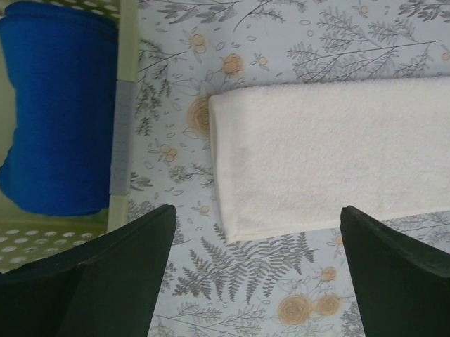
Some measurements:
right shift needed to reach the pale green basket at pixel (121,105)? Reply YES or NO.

NO

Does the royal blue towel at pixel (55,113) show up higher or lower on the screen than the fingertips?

higher

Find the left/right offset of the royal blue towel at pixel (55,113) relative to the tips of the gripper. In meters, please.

0.147 m left

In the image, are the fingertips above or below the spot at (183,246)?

above

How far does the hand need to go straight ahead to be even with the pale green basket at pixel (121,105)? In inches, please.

3.3 in

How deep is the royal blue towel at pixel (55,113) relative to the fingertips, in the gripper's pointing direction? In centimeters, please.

8.9 cm

